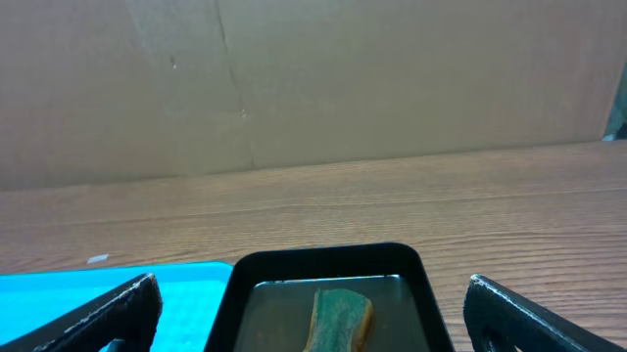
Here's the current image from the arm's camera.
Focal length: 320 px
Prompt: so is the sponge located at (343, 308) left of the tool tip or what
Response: no

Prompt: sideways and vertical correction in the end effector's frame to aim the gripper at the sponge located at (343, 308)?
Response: Move 2.9 cm to the right and 15.7 cm down.

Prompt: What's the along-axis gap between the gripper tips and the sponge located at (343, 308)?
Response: 13.8 cm in the pointing direction.

